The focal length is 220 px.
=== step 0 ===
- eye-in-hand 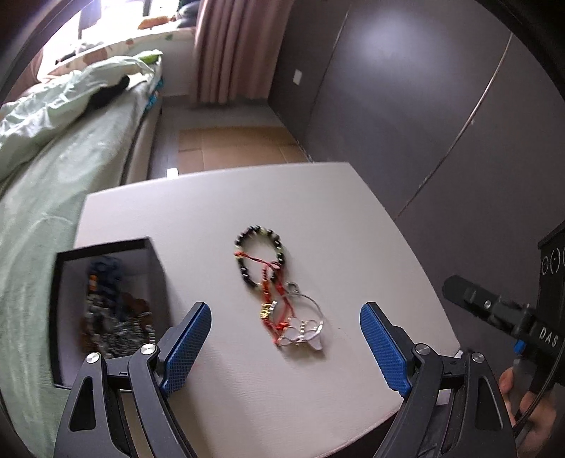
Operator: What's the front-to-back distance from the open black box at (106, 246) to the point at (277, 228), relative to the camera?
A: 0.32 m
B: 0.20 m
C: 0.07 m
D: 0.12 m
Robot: D
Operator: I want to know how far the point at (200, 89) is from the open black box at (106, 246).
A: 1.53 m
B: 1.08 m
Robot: A
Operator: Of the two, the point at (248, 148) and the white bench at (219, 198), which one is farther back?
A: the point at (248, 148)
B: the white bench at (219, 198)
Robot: A
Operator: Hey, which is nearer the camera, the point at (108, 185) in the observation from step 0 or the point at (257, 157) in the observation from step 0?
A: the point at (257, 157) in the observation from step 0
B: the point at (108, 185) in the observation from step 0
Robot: B
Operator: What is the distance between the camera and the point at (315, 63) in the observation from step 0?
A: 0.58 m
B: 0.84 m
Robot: B
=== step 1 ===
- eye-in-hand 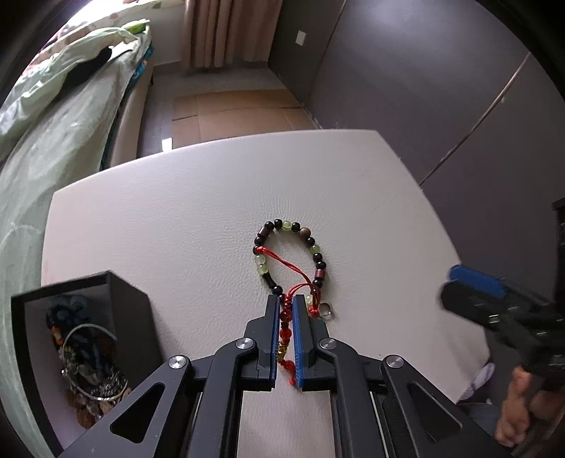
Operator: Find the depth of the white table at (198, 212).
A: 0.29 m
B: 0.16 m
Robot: B
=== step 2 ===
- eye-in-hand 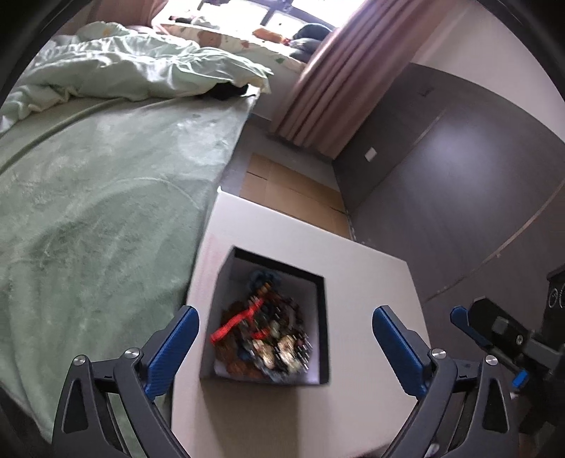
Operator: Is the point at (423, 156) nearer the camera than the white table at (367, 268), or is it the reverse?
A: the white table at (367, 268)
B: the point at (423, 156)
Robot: A
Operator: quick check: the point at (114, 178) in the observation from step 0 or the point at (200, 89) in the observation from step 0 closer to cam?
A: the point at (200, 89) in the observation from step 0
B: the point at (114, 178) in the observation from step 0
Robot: B
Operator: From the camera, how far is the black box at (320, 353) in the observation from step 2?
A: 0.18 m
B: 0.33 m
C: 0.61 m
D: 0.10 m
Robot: A
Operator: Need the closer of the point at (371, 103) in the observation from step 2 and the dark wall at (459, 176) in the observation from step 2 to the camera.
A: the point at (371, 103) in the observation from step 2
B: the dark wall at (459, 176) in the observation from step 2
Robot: B
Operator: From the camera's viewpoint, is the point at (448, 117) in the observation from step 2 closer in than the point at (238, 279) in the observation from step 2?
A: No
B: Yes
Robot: A
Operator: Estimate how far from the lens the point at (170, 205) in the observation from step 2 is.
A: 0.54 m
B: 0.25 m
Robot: B
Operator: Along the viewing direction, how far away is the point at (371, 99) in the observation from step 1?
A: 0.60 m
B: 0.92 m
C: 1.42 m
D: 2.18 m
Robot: A
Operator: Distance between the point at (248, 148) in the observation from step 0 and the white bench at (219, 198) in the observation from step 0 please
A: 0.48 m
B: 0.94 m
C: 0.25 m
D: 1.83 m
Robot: B
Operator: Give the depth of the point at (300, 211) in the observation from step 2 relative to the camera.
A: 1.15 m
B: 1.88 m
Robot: A
